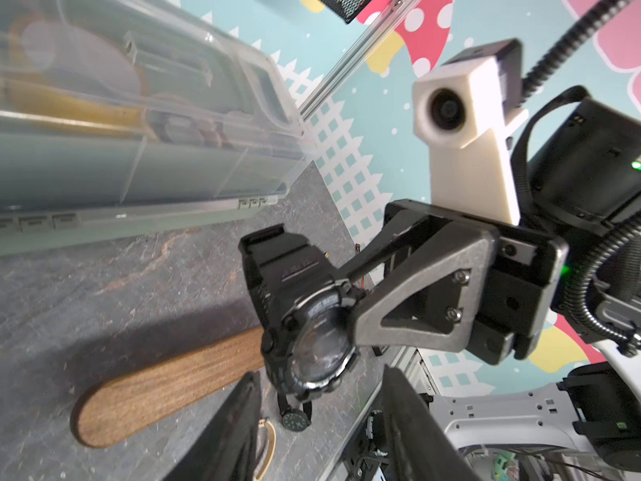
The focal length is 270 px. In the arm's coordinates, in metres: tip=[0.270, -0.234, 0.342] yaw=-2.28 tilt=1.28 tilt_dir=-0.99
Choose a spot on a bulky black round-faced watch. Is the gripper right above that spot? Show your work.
Bulky black round-faced watch: pixel (319, 346)
Where the gripper would land: (279, 397)
Gap right in the picture ≈ 0.008 m
Gap up in the picture ≈ 0.017 m
Picture right, in the arm's axes = (cos(yaw), sin(yaw)) = (cos(-2.28), sin(-2.28)) = (-0.651, -0.759)
Picture up, in the arm's axes = (-sin(yaw), cos(yaw)) = (0.759, -0.651)
Move = gap right × picture right + gap up × picture up = 0.008 × (-0.651, -0.759) + 0.017 × (0.759, -0.651) = (0.008, -0.017) m
Goal = tip + move = (0.270, -0.234) + (0.008, -0.017) = (0.278, -0.251) m
Distance to move = √(0.008² + (-0.017)²) = 0.019 m
Lined up (within 0.02 m)? 0.019 < 0.02, so yes
